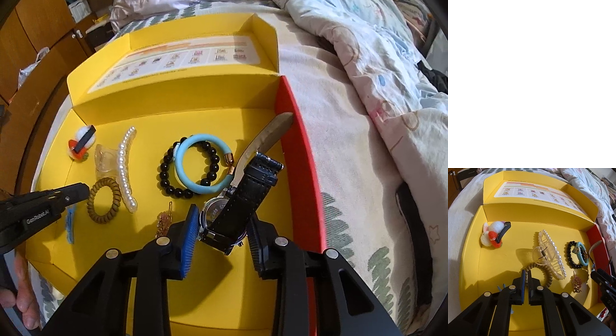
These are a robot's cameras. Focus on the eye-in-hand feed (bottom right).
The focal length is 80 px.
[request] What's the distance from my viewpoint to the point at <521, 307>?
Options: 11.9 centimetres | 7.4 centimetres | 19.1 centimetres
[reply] 11.9 centimetres
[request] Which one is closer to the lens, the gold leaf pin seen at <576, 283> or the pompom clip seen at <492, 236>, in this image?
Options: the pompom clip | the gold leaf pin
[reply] the pompom clip
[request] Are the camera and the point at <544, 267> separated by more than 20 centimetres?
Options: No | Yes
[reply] No
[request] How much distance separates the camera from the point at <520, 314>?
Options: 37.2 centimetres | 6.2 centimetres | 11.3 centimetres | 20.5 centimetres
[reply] 11.3 centimetres
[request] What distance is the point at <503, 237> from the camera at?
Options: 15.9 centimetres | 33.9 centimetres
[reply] 15.9 centimetres
